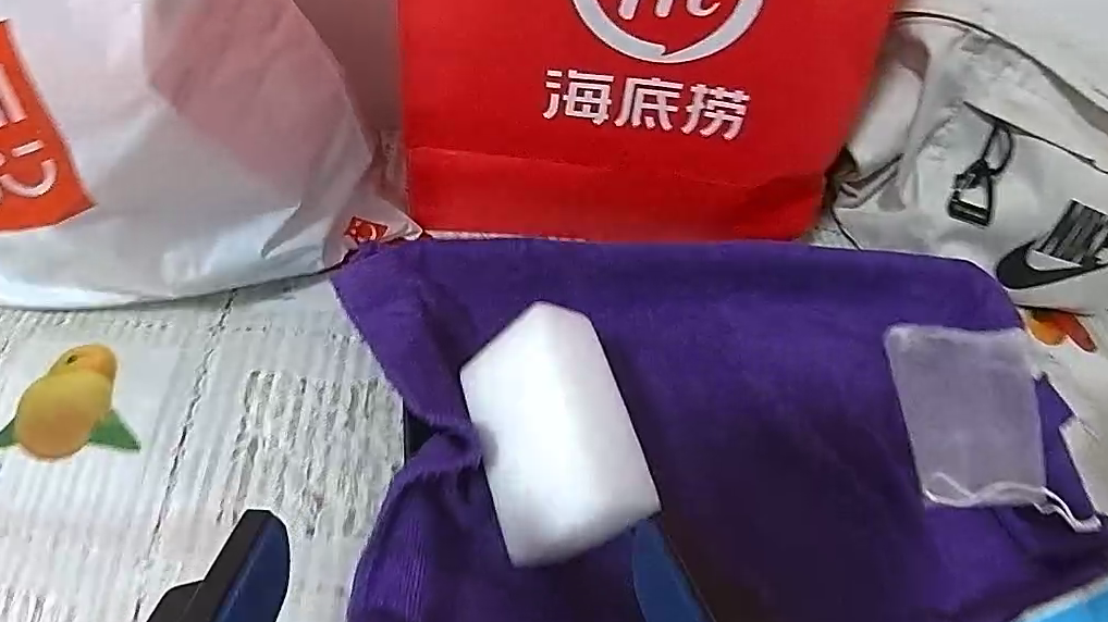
> Which horizontal direction does the purple towel at <747, 355> take toward the white foam block at <566, 462> in this image, right or left?
left
> quick one: in the image, would the purple towel at <747, 355> go down or up to get to the white foam block at <566, 462>?
down
> Does the white foam block at <566, 462> have a width larger than 3cm?
yes
